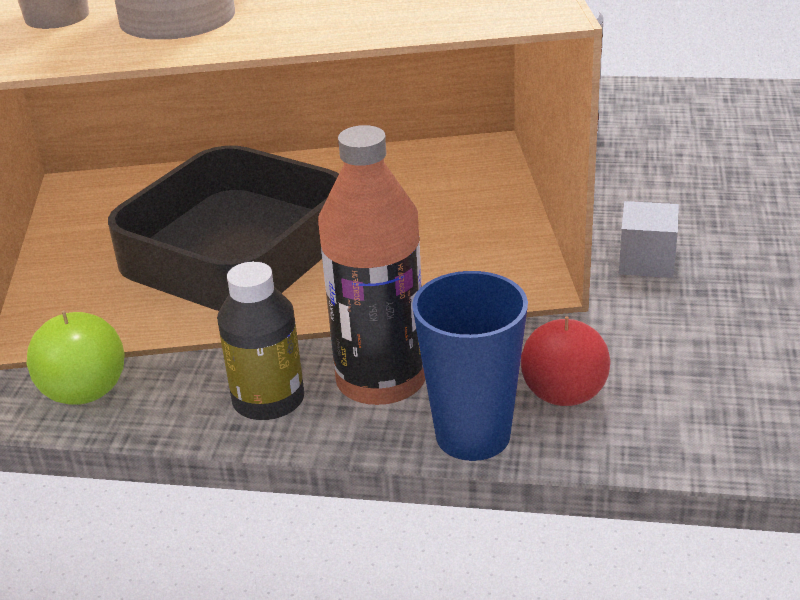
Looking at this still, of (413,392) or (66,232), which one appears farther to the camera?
(66,232)

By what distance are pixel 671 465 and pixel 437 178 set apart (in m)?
0.410

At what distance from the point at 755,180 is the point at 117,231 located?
0.561 metres

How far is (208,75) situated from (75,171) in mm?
165

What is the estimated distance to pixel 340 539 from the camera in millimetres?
1733

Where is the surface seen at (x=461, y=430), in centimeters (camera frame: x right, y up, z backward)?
(4.0, -8.5, -76.3)

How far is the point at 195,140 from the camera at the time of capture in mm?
1126

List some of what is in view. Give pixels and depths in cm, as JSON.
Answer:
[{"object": "bottle", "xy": [371, 274], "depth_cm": 76.8}]

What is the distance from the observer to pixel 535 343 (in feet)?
2.625

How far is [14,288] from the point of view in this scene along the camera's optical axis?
97.0 cm

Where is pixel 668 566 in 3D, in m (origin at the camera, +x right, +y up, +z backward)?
(0.378, -0.376, -1.658)

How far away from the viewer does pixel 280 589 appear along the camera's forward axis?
5.451 ft

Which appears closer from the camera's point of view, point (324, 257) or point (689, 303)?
point (324, 257)

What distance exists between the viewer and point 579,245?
0.894 meters

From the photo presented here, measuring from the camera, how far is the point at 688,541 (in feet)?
5.557

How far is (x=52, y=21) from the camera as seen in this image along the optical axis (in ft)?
2.715

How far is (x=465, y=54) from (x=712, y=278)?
32.8 cm

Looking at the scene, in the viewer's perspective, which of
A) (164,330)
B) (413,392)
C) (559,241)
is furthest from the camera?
(559,241)
